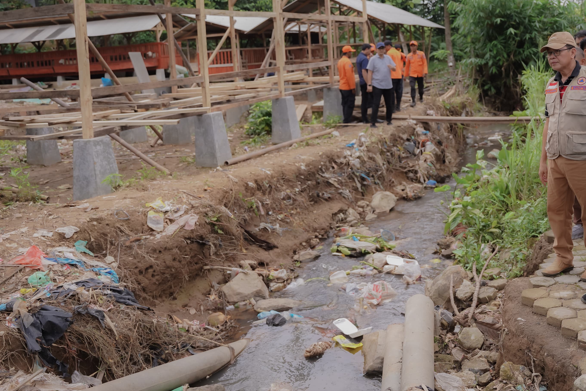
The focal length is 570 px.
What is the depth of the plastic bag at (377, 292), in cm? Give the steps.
Edges: (363, 301), (394, 289)
Real span ≈ 34.8 cm
Apparent span = √((394 - 363)² + (301 - 289)²) = 33 px
Depth = focal length · real span / apparent span = 570 · 34.8 / 33 = 601.1 cm
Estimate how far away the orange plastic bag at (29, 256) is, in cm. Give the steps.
Edges: (11, 261), (41, 261)
Real span ≈ 26.3 cm
Apparent span = 41 - 11 = 30 px
Depth = focal length · real span / apparent span = 570 · 26.3 / 30 = 499.7 cm
